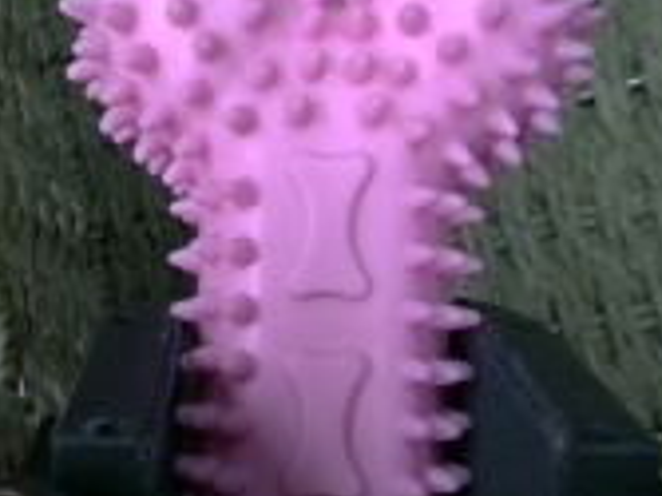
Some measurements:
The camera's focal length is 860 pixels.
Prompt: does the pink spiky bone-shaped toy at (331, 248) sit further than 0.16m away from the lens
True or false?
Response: false

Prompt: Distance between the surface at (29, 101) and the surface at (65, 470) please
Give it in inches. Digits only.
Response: 5

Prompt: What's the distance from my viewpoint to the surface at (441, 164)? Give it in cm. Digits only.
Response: 8

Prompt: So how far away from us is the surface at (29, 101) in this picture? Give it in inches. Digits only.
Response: 7

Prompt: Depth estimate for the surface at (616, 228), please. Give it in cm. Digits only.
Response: 20

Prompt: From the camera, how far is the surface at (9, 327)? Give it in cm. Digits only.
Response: 13

